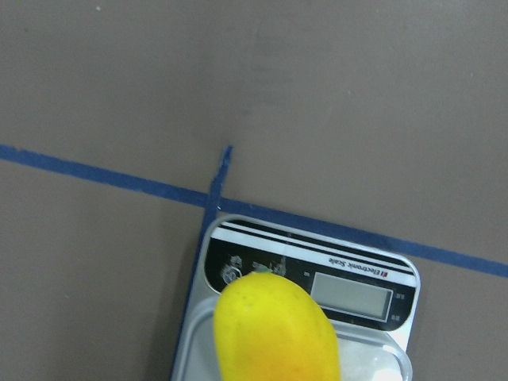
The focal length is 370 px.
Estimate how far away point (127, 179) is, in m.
0.248
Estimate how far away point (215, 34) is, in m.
0.250
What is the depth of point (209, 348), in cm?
21.3
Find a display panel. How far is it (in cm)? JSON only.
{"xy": [349, 296], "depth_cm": 23.3}
